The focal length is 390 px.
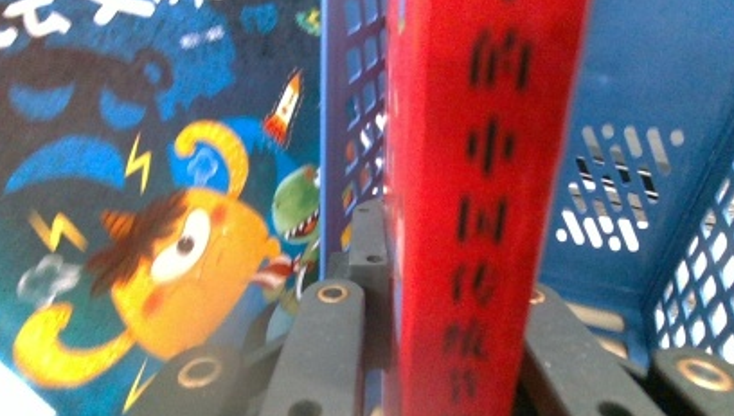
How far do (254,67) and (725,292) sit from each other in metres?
0.245

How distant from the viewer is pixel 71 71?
13.5 cm

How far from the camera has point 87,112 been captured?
0.141 meters

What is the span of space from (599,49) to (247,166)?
0.190 meters

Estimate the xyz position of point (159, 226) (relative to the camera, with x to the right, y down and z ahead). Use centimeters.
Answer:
(-8.9, 0.8, 16.8)

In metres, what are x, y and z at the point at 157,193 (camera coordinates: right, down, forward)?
(-0.088, -0.006, 0.166)

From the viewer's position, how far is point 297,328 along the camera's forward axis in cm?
6.5

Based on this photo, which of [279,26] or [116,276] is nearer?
[116,276]

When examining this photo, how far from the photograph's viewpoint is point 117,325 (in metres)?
0.159

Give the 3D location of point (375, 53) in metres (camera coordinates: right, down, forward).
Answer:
(0.004, -0.072, 0.182)

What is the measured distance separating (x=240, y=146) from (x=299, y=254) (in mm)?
80

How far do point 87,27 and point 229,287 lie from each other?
126 millimetres

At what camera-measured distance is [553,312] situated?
0.228 feet

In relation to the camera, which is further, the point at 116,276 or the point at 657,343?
the point at 657,343

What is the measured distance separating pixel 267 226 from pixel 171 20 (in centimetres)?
10.8

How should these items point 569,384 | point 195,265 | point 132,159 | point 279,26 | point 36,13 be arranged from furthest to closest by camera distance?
1. point 279,26
2. point 195,265
3. point 132,159
4. point 36,13
5. point 569,384

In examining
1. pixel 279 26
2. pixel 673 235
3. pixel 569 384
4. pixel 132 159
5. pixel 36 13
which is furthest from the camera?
pixel 673 235

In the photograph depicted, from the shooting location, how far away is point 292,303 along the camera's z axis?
0.808 feet

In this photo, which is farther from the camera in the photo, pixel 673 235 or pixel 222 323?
pixel 673 235

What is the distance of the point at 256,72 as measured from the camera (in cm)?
20.0

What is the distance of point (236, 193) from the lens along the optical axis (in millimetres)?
200

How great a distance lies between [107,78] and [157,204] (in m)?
0.052

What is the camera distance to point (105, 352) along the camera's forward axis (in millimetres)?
156
